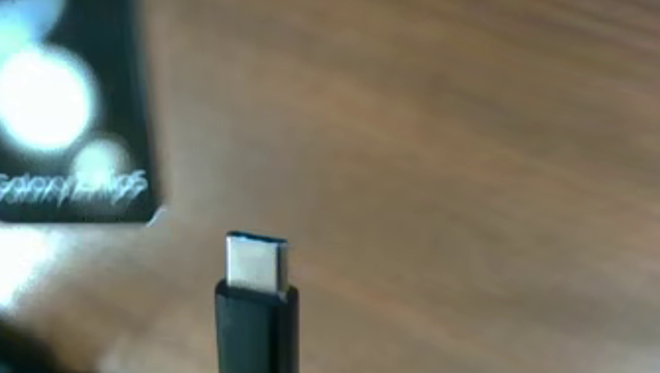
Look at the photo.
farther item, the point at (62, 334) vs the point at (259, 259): the point at (62, 334)
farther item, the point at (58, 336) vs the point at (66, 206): the point at (58, 336)
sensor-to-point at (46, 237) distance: 0.44 m
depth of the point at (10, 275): 0.46 m
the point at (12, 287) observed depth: 0.46 m
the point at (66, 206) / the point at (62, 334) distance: 0.28 m
